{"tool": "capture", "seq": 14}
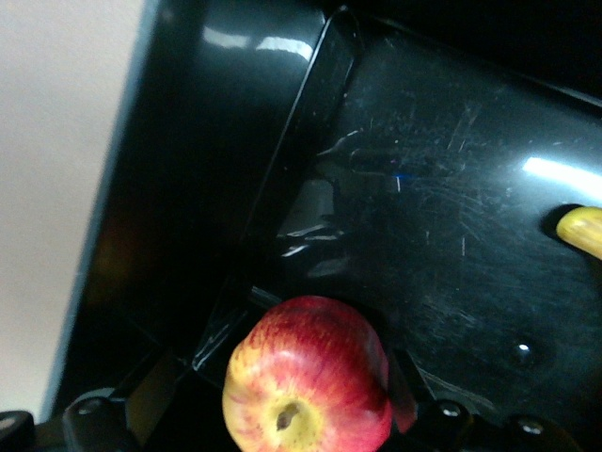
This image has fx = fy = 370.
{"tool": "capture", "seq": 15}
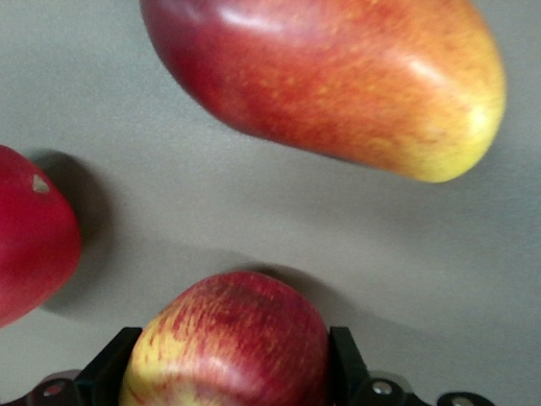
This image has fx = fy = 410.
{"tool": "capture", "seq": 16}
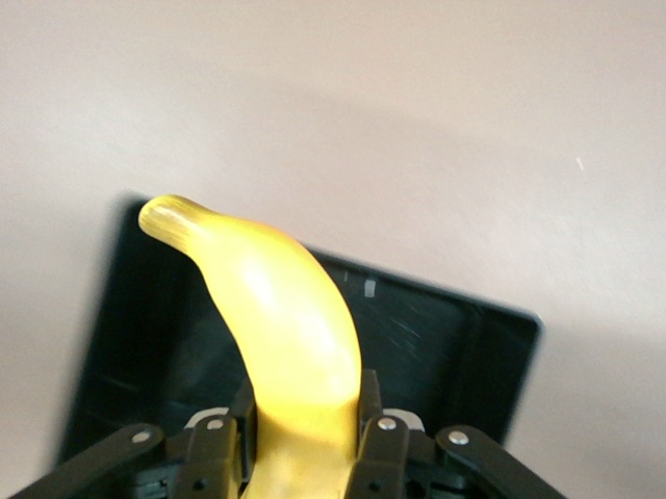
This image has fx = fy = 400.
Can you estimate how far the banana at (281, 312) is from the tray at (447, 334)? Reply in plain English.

roughly 29.5 cm

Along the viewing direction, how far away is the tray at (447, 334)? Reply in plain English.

Somewhere near 38.2 cm.

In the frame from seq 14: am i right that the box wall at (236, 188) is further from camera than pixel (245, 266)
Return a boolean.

False

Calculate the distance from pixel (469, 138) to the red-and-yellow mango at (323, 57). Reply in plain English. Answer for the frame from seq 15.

~4.8 cm

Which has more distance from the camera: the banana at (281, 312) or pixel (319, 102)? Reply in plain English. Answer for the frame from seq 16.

pixel (319, 102)

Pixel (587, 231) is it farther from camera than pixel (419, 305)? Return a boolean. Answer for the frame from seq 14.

False

